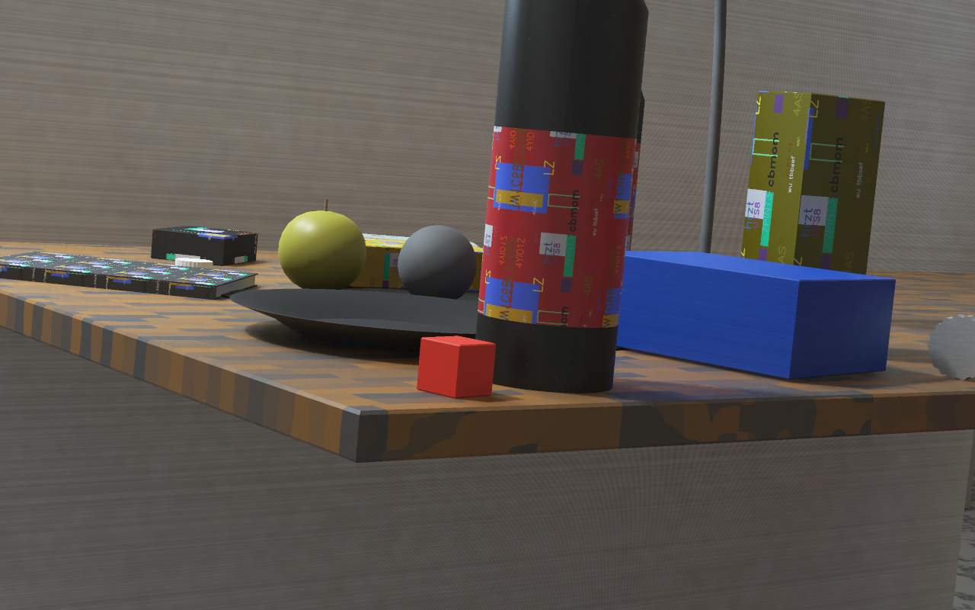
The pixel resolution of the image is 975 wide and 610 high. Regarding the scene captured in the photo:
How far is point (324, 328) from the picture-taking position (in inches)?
44.63

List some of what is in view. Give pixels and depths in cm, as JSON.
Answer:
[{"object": "plate", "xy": [365, 315], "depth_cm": 128.7}, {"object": "block", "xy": [456, 367], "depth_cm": 98.2}]

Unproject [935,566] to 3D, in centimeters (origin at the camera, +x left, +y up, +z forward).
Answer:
(-69.2, -40.3, 268.2)

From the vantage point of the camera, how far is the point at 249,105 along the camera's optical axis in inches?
73.24

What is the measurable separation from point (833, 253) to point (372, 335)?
0.424m

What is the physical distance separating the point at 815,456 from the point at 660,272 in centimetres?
130.0

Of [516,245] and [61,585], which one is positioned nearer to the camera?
[516,245]

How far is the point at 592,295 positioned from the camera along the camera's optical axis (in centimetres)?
104.2

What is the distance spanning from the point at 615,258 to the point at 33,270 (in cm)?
55.3

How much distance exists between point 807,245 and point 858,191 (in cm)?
6.4

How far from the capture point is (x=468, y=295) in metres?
1.571

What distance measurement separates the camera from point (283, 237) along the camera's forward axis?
1.468 metres

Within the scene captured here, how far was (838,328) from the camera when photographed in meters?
1.220

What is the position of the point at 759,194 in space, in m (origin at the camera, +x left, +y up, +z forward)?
(-0.217, 0.089, 1.385)

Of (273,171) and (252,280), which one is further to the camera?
(273,171)

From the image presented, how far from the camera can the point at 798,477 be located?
2466 millimetres

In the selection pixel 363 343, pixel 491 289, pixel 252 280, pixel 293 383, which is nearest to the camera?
pixel 293 383

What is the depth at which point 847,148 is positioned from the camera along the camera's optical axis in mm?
1357
